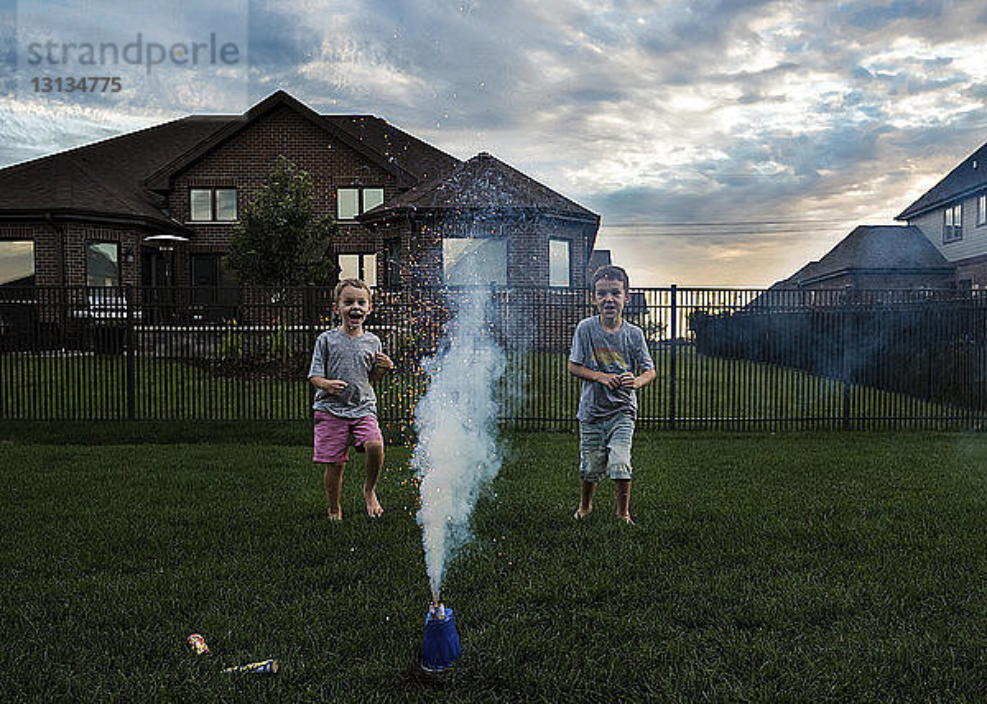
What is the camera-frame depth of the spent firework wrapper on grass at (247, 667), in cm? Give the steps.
Edges: (222, 670), (277, 666)
True span parallel to the image plane ~ 22.1 cm
Apparent span = sqrt((277 - 222)**2 + (670 - 666)**2) = 55 px
Focal length ~ 820 px
Depth = focal length * true span / apparent span = 820 * 22.1 / 55 = 329.5 cm
